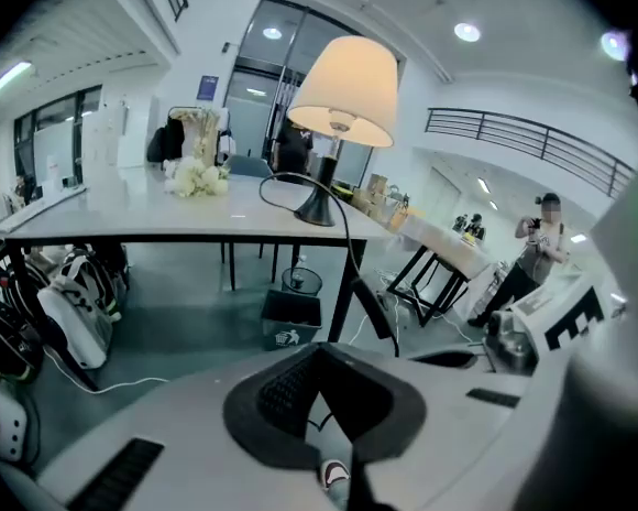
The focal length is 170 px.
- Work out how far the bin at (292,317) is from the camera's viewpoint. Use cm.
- Its depth is about 82.6 centimeters.
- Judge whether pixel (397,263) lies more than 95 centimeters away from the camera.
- Yes.
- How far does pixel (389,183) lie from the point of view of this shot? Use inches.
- Maybe 156.0 inches.
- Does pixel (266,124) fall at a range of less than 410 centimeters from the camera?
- Yes.
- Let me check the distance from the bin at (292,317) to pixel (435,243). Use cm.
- roughly 105.2 centimeters
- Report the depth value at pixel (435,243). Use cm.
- Estimated at 103.2 centimeters.
